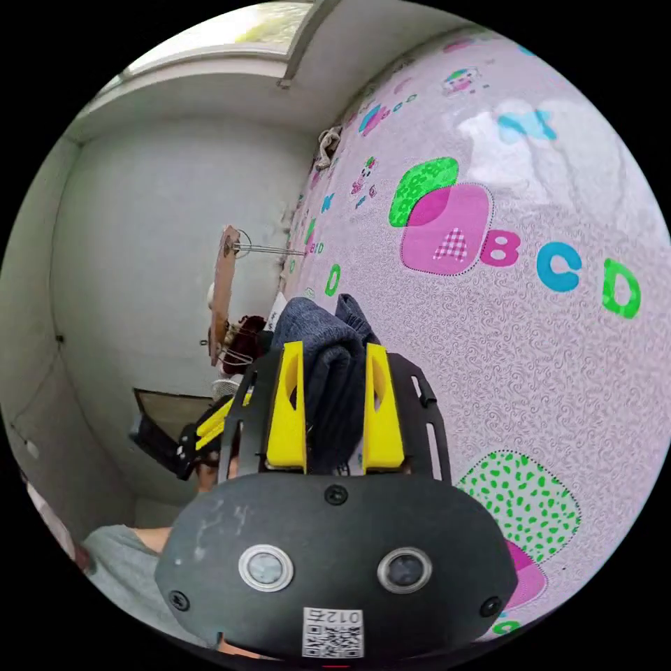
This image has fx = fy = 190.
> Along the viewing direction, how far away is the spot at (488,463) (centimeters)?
About 15.9 centimeters.
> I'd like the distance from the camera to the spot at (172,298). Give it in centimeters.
About 159.5 centimeters.
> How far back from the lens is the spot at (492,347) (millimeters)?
About 187 millimeters.
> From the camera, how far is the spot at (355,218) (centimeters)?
About 55.6 centimeters.
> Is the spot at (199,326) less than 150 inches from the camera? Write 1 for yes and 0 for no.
1
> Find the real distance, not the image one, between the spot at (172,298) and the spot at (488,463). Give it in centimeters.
About 246.4 centimeters.
